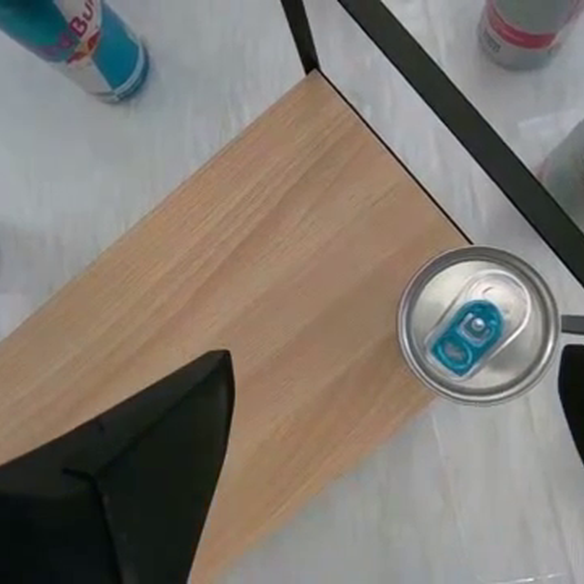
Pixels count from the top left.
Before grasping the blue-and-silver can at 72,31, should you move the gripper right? no
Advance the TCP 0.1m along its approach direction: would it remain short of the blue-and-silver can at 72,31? yes
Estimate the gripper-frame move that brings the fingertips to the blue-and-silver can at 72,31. 0.163m left; 0.090m up; 0.227m forward
